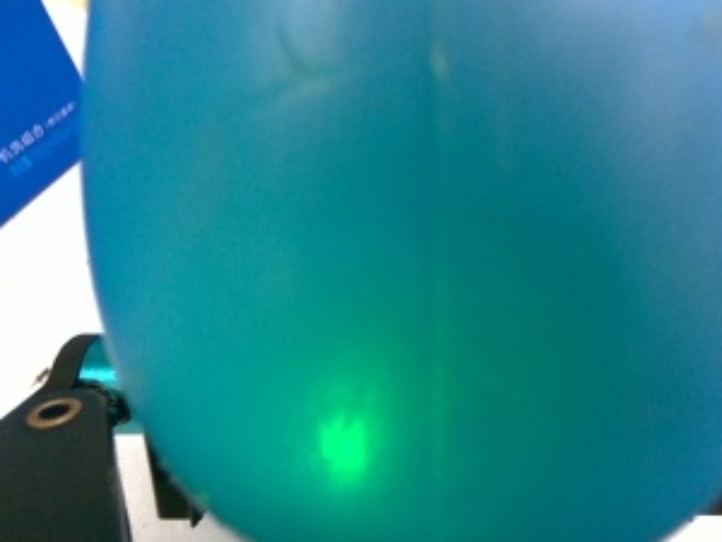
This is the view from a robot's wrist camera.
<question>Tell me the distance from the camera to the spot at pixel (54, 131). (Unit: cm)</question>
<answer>26.5 cm</answer>
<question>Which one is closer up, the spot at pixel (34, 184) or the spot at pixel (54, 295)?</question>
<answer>the spot at pixel (54, 295)</answer>
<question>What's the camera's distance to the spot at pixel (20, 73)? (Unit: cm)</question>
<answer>24.0 cm</answer>
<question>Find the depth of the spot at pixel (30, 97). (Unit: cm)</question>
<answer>24.7 cm</answer>
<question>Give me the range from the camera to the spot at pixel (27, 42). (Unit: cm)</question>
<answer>23.9 cm</answer>
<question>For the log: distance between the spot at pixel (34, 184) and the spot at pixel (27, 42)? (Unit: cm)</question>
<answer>6.8 cm</answer>
